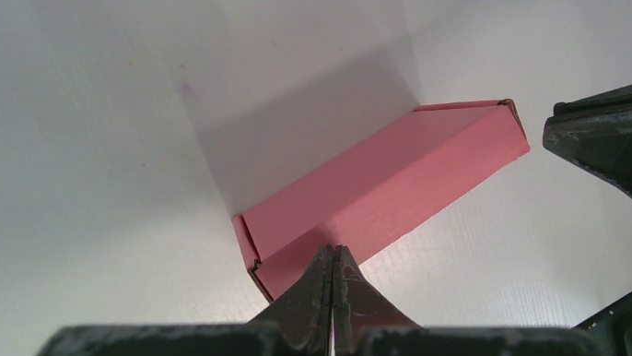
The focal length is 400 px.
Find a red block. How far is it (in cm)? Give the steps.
Pixel: (371, 194)
Endpoints: (249, 269), (514, 110)
Apparent size = √((514 - 249)² + (269 - 110)²) = 309 px
Physical size ≈ 12.3 cm
Distance from the camera = focal length × physical size / apparent size = 400 × 12.3 / 309 = 15.9 cm
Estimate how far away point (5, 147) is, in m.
0.182
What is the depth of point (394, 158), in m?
0.171
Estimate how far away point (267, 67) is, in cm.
21.0
